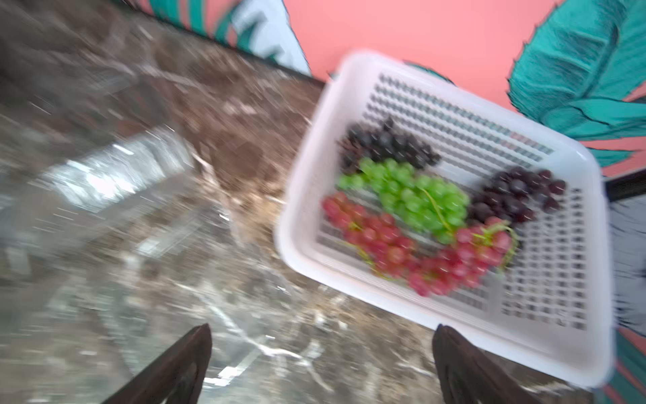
Q: I want to know how far the surface at [547, 31] is from the camera. Give it in inches.
A: 10.2
Q: What depth would a depth sensor at the camera report for the surface at [131, 106], in inches?
A: 12.9
Q: What is the distance between the camera and the surface at [423, 178], in inches?
A: 11.7
Q: Estimate the real-world distance between the surface at [251, 24] and the surface at [475, 316]. Give it in inches.
A: 21.1
Q: What's the camera depth reading for the surface at [475, 316], in inches?
A: 12.3
Q: From the camera's viewpoint, is the surface at [124, 209] closer in than the surface at [251, 24]?
A: Yes.
Q: Depth of the surface at [565, 241] from the viewer, in inches?
A: 11.1
Q: I'm wondering how far the surface at [124, 209] is from the surface at [565, 241]. Give it in inches.
A: 22.1
